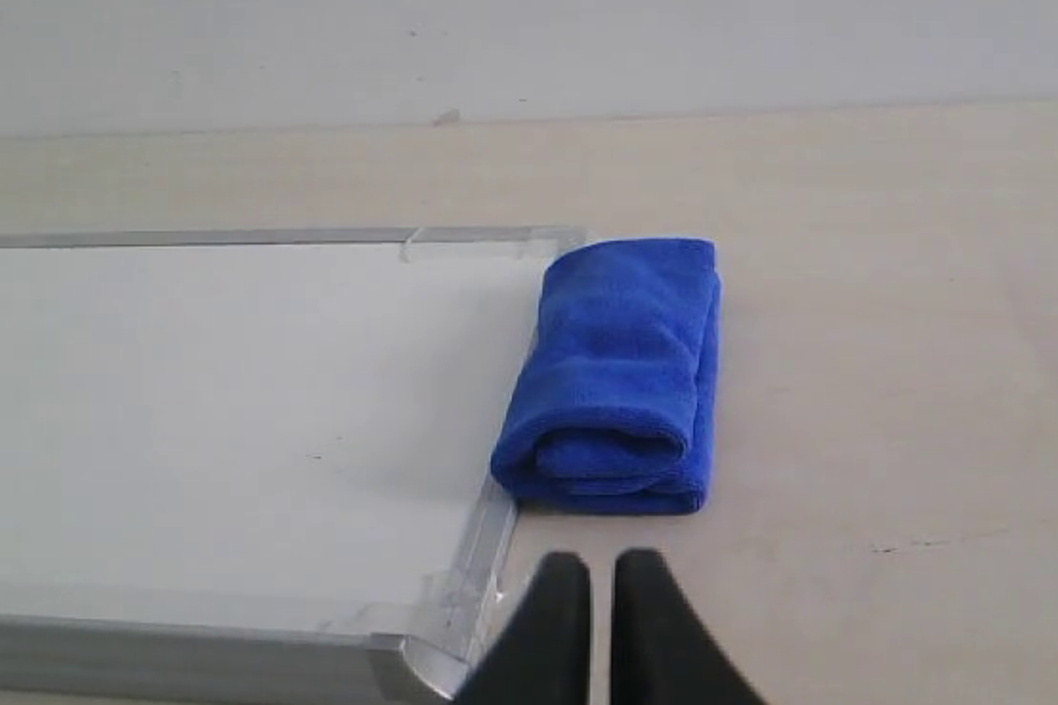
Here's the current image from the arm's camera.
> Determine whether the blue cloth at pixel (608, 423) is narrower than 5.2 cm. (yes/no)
No
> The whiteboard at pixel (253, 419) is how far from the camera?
Roughly 42.3 cm from the viewpoint.
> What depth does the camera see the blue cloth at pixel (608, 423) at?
Looks like 33.4 cm.
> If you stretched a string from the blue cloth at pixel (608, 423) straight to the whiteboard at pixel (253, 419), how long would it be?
Best guess: 18.2 cm.
